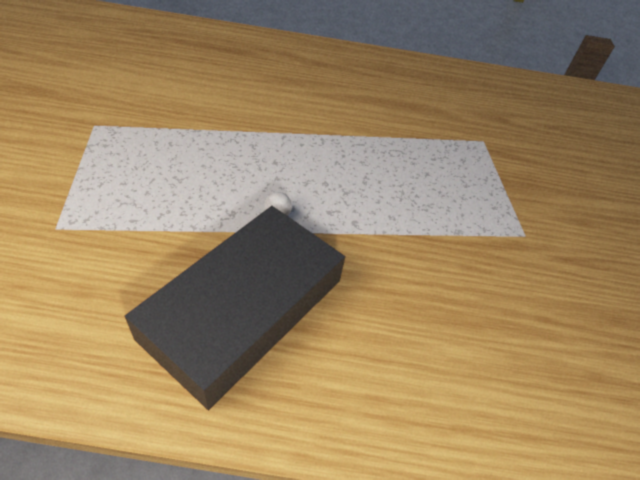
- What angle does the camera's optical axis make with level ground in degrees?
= 50
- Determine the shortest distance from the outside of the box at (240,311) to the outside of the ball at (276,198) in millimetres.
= 16
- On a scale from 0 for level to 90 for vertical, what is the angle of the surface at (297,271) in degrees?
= 0
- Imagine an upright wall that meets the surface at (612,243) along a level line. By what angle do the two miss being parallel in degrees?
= 90
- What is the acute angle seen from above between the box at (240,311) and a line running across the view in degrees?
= 51
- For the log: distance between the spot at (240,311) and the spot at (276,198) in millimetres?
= 202
